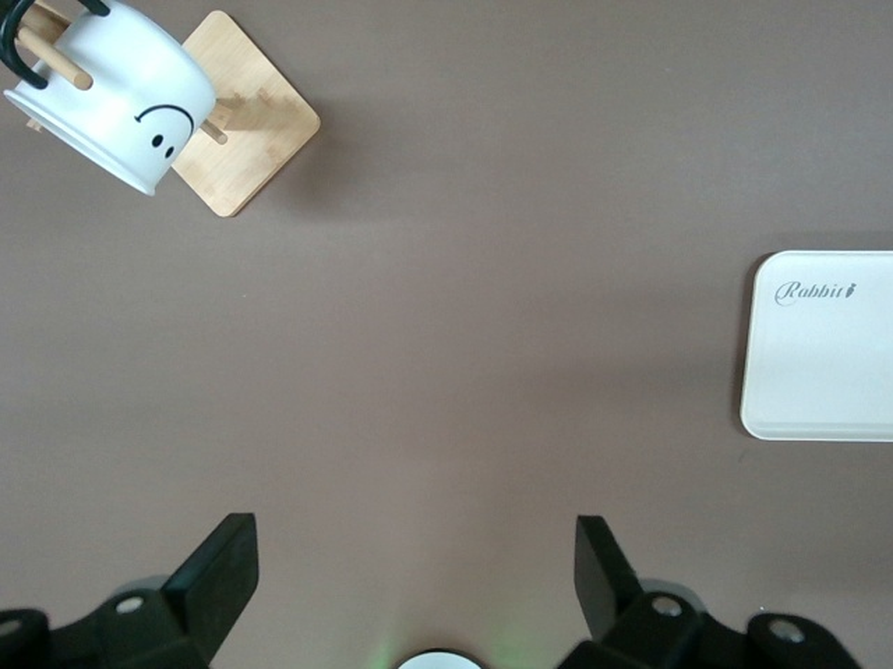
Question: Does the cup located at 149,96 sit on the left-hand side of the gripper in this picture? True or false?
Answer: True

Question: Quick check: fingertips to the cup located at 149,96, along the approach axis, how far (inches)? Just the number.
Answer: 7.4

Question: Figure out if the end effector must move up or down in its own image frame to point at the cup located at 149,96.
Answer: up

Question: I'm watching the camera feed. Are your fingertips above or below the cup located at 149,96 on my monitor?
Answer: Below

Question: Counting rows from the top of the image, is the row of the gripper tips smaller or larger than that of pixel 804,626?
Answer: Smaller

